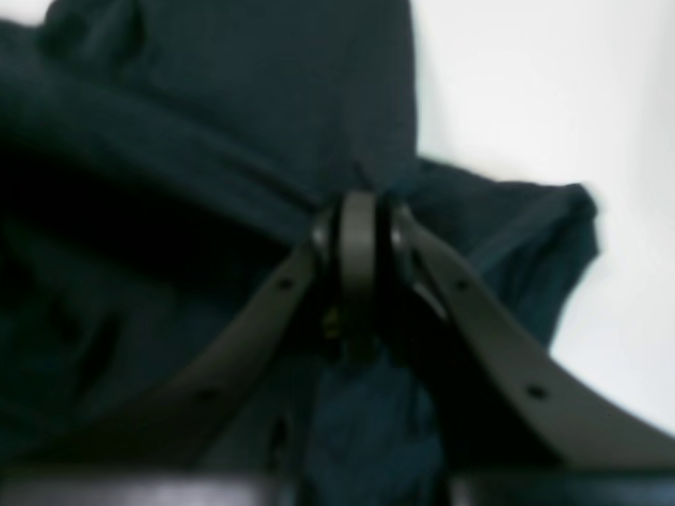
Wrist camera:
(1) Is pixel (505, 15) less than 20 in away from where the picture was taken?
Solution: Yes
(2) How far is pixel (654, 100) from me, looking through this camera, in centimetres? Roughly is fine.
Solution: 19 cm
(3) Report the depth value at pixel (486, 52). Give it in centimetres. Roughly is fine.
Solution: 19 cm
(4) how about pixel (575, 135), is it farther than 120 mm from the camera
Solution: Yes
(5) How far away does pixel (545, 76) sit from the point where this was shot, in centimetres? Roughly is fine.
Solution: 19 cm
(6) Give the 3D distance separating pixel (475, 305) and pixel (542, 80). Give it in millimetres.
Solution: 164 mm
